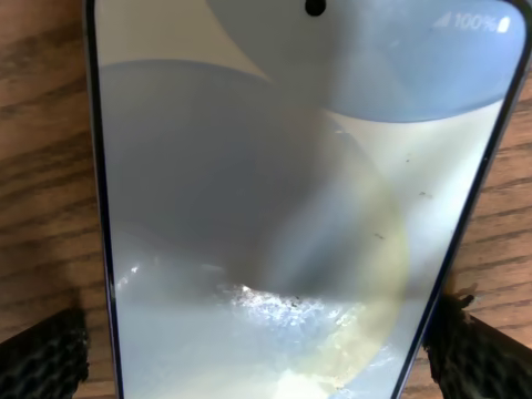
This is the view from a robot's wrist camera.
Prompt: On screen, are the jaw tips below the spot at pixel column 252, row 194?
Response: yes

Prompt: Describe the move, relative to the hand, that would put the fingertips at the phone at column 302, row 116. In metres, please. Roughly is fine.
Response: right by 0.01, up by 0.06 and back by 0.01

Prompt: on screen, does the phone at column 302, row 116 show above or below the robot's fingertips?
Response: above

